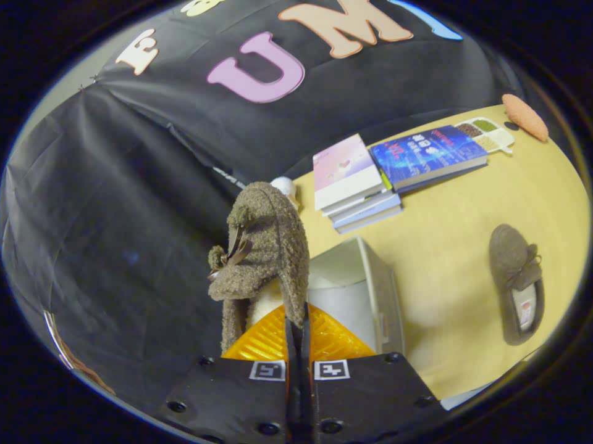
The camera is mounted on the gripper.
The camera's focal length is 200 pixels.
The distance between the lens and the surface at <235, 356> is 0.07 m.
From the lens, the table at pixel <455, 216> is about 0.31 m away.
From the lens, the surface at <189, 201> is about 0.71 m away.
